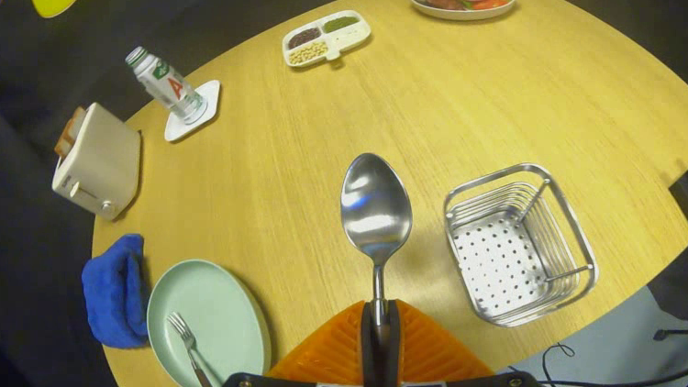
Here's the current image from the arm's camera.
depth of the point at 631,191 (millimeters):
202
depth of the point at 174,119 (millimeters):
536
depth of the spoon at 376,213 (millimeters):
157
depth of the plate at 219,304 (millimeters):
297
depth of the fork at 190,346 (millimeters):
286
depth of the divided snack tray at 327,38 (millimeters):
473
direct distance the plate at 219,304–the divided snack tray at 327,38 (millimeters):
503
